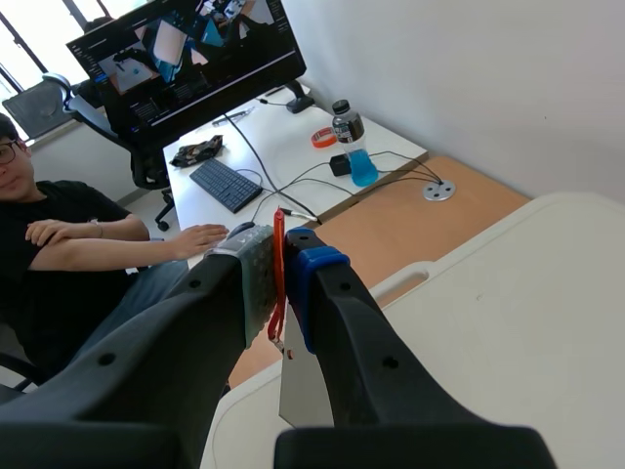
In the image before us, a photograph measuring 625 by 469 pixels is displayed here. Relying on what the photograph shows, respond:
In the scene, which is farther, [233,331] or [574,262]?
[574,262]

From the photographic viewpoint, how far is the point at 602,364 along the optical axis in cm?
33.1

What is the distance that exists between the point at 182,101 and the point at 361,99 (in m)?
0.58

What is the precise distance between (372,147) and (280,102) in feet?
2.32

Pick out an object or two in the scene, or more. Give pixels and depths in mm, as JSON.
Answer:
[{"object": "orange handle", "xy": [278, 258], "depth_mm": 124}, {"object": "keyboard", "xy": [225, 184], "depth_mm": 1256}, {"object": "seated person", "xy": [59, 254], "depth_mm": 958}, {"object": "monitor", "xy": [187, 59], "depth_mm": 1157}]

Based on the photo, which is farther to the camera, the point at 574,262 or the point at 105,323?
the point at 105,323

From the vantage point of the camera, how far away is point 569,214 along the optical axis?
0.45 metres

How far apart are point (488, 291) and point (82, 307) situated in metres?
1.11

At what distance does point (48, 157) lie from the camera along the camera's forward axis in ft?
9.25

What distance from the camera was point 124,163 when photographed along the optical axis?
303.6 centimetres

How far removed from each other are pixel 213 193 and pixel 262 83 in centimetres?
40.2

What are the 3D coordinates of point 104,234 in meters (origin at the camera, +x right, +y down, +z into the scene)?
(-0.630, 0.005, 1.121)

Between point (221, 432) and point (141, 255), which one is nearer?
point (221, 432)

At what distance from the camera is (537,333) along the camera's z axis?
0.37m

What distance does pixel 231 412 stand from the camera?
41.8cm

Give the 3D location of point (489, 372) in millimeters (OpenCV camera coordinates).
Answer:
(163, 133, 359)

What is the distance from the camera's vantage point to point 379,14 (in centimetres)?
91.5

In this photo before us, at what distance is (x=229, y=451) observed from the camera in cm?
38.8
